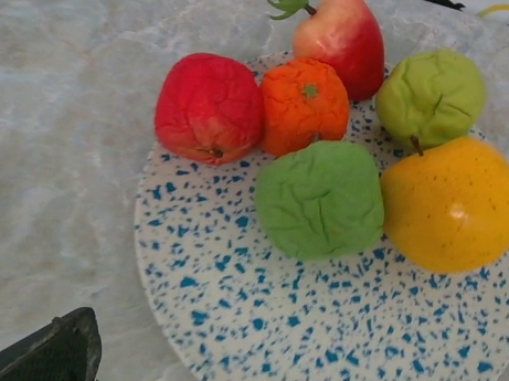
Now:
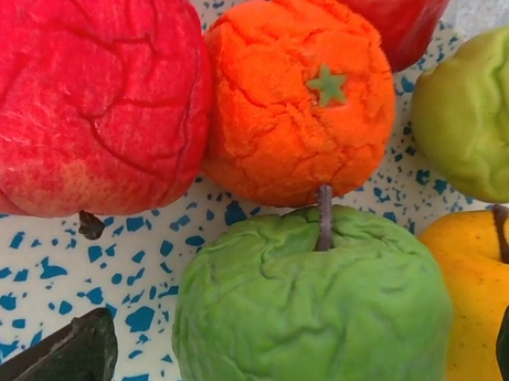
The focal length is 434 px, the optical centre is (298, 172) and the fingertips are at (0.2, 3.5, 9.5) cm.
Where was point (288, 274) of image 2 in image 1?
[292, 156]
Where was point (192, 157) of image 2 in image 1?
[254, 123]
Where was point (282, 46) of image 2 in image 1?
[287, 78]
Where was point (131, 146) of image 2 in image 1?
[230, 114]
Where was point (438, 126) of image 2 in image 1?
[386, 112]
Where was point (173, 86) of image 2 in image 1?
[244, 95]
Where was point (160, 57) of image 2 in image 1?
[239, 85]
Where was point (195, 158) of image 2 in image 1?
[256, 125]
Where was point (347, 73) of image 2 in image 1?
[317, 84]
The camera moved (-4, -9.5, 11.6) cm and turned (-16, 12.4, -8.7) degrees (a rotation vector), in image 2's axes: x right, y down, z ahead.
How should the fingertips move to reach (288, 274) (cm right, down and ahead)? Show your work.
In image 1: (292, 156)
Lens distortion: small
With the camera's turn undone = (292, 156) rotated by (16, -12.4, 8.7) degrees = (206, 19)
Parallax in y = 19 - 274 = -255 px
Pixels from centre = 19 - 172 = -153 px
Depth = (focal length * move down - pixels from centre * move ahead) / parallax = (434 * (-9.5) - (-153) * 11.6) / (-255) = (-4123 - (-1774.8)) / (-255) = -2348.2 / (-255) = 9.2 cm
Right of the camera = (x - centre x) * depth / focal length = (288 - 298) * 9.2 / 434 = -0.2 cm
Down from the camera = (y - centre y) * depth / focal length = (274 - 172) * 9.2 / 434 = 2.2 cm
Offset = (right, down, depth) - fingertips = (-0.2, 2.2, 9.2) - (0.2, 3.5, 9.5) = (-0.4, -1.3, -0.3) cm
Between the fingers? maybe
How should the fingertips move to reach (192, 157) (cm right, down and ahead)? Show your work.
In image 1: (254, 123)
Lens distortion: small
With the camera's turn undone = (254, 123) rotated by (16, -12.4, 8.7) degrees = (167, -28)
Parallax in y = -28 - 157 = -185 px
Pixels from centre = -28 - 172 = -200 px
Depth = (focal length * move down - pixels from centre * move ahead) / parallax = (434 * (-9.5) - (-200) * 11.6) / (-185) = (-4123 - (-2320)) / (-185) = -1803 / (-185) = 9.7 cm
Right of the camera = (x - centre x) * depth / focal length = (192 - 298) * 9.7 / 434 = -2.4 cm
Down from the camera = (y - centre y) * depth / focal length = (157 - 172) * 9.7 / 434 = -0.3 cm
Offset = (right, down, depth) - fingertips = (-2.4, -0.3, 9.7) - (0.2, 3.5, 9.5) = (-2.6, -3.8, 0.2) cm
Between the fingers? no
